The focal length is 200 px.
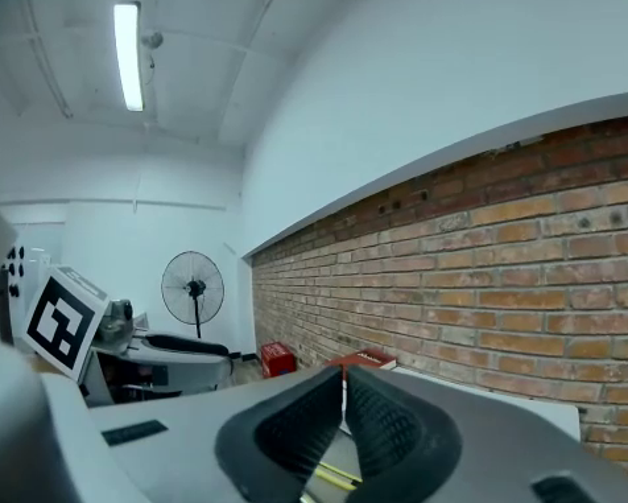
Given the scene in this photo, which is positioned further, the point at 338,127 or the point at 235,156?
the point at 235,156

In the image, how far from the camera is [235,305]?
250.3 cm

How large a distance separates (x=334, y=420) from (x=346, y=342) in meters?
0.88

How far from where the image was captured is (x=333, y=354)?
0.98 metres

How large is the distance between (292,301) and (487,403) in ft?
4.76

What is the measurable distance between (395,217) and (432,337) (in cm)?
44.3

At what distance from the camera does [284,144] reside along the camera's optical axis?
4.508 ft

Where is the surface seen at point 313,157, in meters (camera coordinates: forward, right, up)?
(0.978, -0.013, 0.479)

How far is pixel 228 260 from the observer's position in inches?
100.44

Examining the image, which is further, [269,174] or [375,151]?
[269,174]

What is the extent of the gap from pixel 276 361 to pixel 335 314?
70.6cm

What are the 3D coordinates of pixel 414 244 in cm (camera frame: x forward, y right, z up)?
(61.5, 33.8, 2.4)

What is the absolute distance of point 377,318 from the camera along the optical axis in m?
0.74

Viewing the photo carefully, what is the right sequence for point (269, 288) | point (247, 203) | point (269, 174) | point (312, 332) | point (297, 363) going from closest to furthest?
point (312, 332) < point (297, 363) < point (269, 174) < point (269, 288) < point (247, 203)

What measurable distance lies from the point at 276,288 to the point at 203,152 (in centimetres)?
225.1

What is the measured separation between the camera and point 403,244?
65.8 centimetres

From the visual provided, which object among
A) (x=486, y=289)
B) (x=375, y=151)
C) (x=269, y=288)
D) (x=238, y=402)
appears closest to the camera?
(x=238, y=402)

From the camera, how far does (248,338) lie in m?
2.45

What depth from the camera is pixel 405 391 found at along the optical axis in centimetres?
7.0

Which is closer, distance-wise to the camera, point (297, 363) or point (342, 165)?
point (342, 165)

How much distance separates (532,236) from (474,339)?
31.7 cm

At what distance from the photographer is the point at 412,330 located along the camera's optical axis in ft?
1.95

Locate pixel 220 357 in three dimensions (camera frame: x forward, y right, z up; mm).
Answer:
(188, -99, -107)
